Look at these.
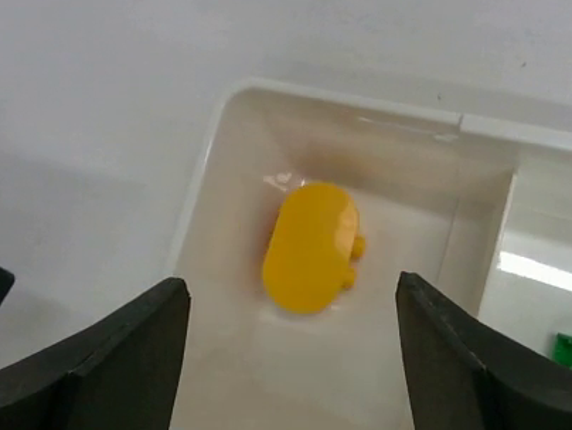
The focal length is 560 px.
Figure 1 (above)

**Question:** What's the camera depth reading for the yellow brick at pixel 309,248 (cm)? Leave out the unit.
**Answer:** 26.7

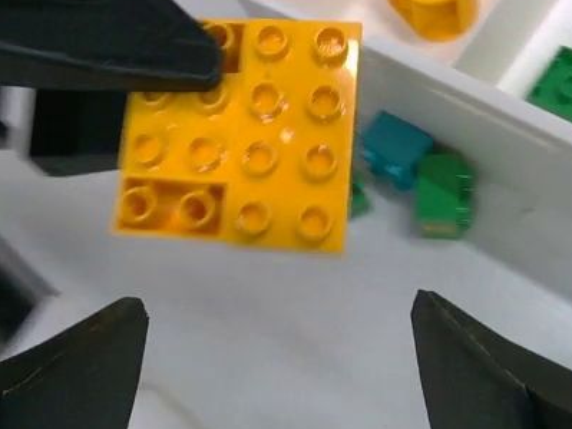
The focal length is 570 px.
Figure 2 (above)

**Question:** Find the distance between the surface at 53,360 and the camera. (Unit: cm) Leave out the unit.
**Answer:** 9.8

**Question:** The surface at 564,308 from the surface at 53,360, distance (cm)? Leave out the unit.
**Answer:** 22.4

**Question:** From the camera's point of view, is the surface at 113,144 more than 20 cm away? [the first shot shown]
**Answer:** Yes

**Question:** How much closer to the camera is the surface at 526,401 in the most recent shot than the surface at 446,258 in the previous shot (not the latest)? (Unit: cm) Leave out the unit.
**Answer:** 20.0

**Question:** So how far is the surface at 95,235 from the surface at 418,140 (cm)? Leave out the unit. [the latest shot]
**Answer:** 20.8

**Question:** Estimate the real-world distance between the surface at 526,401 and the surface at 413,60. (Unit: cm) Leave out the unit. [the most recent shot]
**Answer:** 15.7

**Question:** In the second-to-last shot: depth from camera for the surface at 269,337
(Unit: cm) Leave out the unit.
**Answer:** 29.8

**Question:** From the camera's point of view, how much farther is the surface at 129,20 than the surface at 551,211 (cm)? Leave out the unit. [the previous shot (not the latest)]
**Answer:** 11.2

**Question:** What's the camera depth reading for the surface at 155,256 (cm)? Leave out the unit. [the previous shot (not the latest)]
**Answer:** 32.9

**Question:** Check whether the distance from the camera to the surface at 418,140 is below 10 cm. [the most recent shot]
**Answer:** No

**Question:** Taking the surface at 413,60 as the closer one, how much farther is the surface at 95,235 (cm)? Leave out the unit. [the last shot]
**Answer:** 14.7

